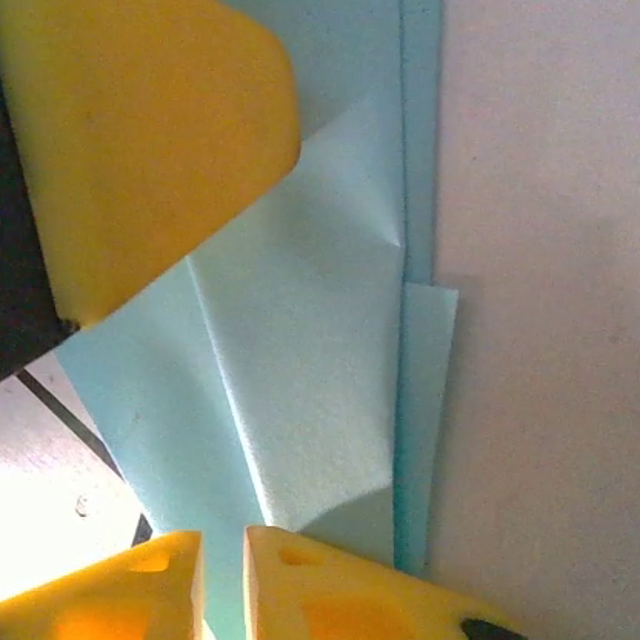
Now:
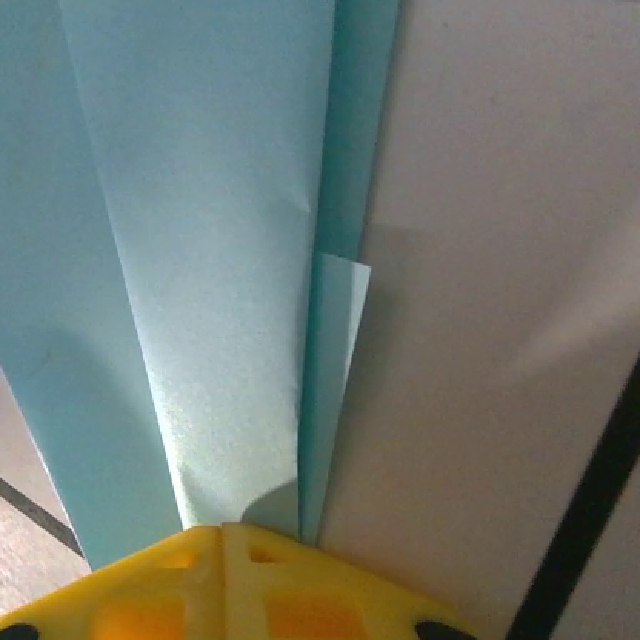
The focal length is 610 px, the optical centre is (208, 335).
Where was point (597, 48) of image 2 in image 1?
out of view
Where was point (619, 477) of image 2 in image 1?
out of view
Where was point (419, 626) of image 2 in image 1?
on the gripper
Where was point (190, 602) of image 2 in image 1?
on the gripper
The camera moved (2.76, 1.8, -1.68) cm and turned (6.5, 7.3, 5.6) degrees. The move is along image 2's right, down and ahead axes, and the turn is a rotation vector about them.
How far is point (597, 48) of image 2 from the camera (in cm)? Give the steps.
Match in image 1: out of view, so can't triangulate
Depth by eye ≈ 6.2 cm
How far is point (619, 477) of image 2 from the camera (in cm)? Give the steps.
Match in image 1: out of view, so can't triangulate
Depth by eye ≈ 6.5 cm
